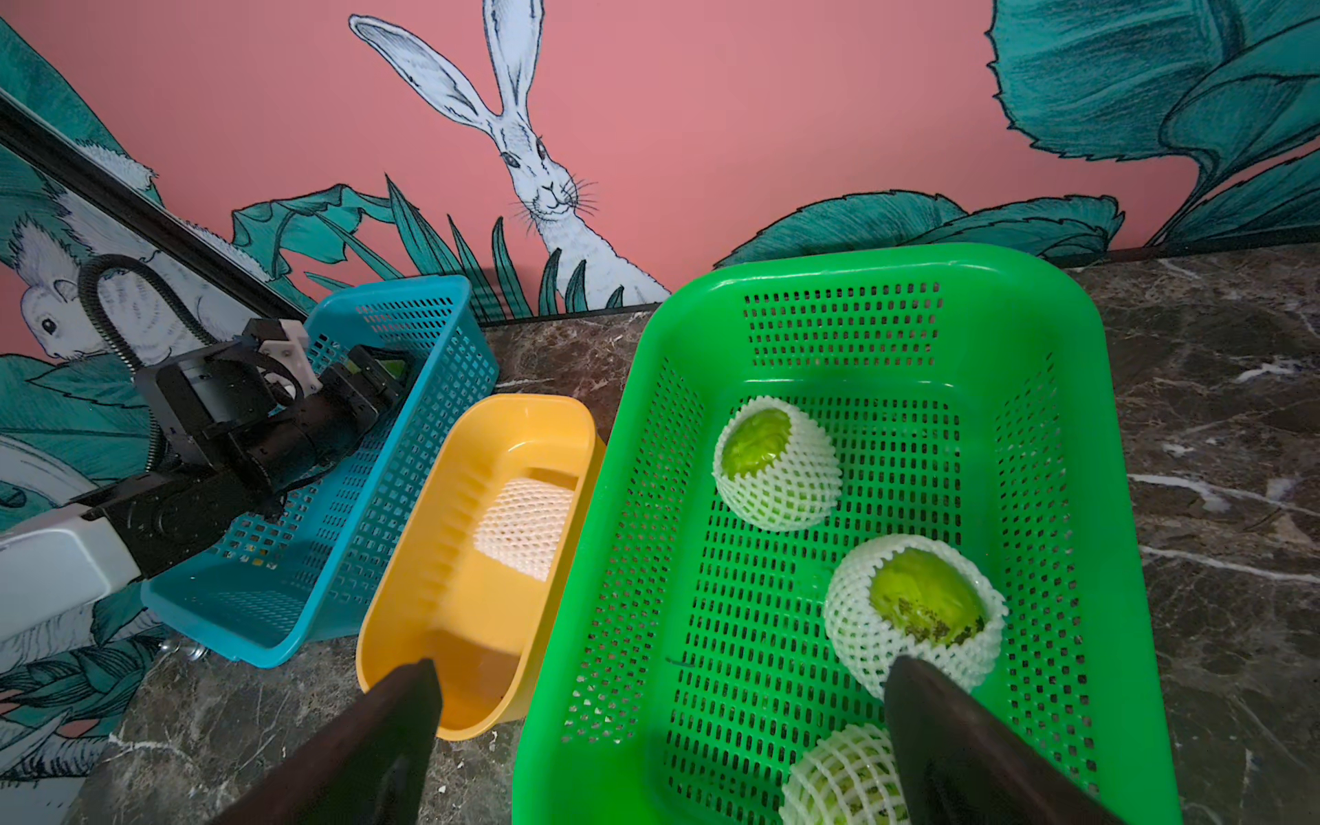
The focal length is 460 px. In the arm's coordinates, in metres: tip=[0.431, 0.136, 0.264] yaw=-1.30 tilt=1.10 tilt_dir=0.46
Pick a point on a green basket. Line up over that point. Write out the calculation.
Green basket: pixel (937, 350)
Going straight down, the gripper lands at: (793, 738)
Error right in the image ≈ 0.139 m
Error up in the image ≈ 0.215 m
Image right, in the arm's axes = (cos(yaw), sin(yaw)) = (cos(-1.30), sin(-1.30)) = (0.267, -0.964)
Image up, in the arm's axes = (-sin(yaw), cos(yaw)) = (0.964, 0.267)
Move = error right * image right + error up * image up = 0.139 * (0.267, -0.964) + 0.215 * (0.964, 0.267) = (0.244, -0.077) m
Target = tip + move = (0.431, 0.136) + (0.244, -0.077) = (0.675, 0.059) m
Length of the move = sqrt(0.244^2 + (-0.077)^2) = 0.256 m
Lined up before the move (within 0.02 m)? 0.256 >= 0.02, so no
